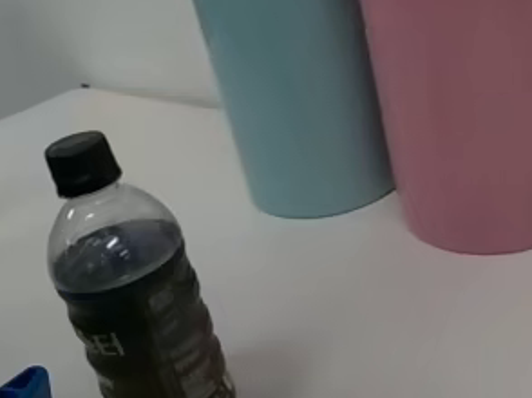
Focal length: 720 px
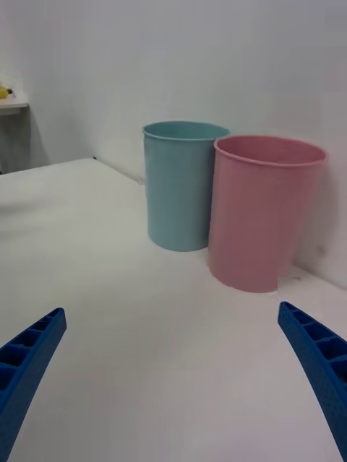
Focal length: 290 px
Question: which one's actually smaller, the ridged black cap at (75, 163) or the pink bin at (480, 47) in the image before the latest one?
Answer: the ridged black cap

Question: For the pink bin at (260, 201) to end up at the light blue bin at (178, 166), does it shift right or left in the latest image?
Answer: left

